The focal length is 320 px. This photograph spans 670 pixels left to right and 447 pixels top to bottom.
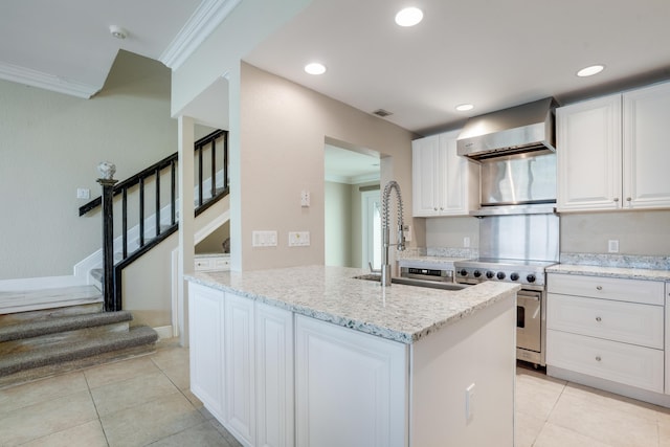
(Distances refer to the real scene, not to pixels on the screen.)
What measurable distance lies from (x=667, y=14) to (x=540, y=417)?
98.5 inches

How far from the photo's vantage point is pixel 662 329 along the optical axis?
2.20 metres

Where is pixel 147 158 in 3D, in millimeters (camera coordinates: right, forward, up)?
(-2559, 4344, 884)

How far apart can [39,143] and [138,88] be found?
4.34ft

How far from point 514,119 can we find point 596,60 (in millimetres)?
738

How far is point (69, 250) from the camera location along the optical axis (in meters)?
3.79

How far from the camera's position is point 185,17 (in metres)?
2.42

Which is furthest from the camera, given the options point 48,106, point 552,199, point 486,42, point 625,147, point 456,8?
point 48,106

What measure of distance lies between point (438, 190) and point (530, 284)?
139 centimetres

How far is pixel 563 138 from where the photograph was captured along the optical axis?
2.84 m

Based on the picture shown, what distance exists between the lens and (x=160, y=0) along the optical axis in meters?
2.21

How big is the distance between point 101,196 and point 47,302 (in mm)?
1387

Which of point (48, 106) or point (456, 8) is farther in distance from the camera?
point (48, 106)

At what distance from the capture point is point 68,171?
12.5 feet

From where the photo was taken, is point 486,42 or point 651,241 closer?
point 486,42

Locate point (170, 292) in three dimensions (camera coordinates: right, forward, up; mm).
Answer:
(-1873, 3623, -785)

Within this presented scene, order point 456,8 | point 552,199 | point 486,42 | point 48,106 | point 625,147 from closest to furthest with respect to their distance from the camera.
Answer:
1. point 456,8
2. point 486,42
3. point 625,147
4. point 552,199
5. point 48,106

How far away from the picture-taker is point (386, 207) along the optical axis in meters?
1.64

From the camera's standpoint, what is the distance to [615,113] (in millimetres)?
2576

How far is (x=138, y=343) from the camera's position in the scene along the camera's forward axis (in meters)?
3.13

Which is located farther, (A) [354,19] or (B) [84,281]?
(B) [84,281]

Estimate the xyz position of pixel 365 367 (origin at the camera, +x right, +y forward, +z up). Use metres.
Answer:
(0.10, 1.05, -0.48)

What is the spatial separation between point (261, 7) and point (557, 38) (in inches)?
72.7
